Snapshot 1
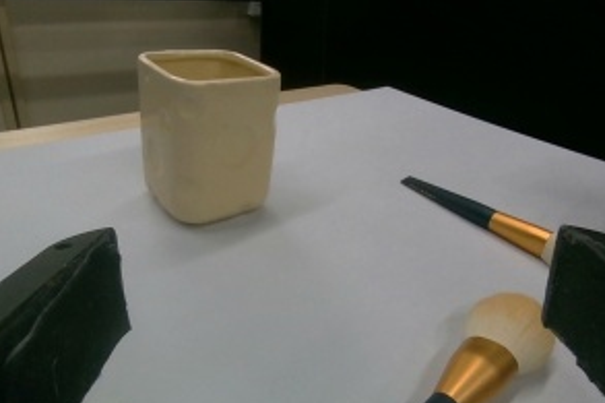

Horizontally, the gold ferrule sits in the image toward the right.
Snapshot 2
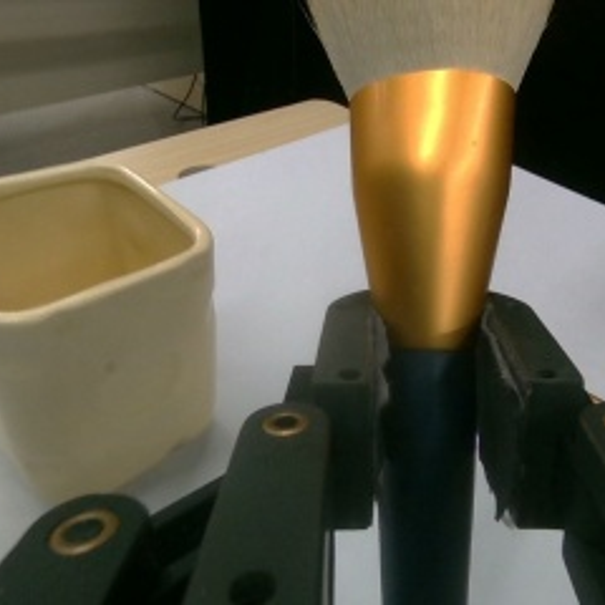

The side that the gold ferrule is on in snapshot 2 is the right.
